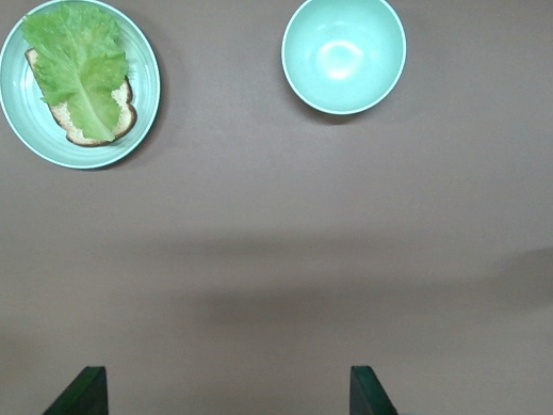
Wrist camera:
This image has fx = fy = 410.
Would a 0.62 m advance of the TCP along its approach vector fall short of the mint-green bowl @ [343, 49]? No
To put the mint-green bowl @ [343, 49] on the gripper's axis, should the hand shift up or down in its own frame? It's up.
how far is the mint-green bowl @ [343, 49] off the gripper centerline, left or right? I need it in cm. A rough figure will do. From here, 11 cm right.
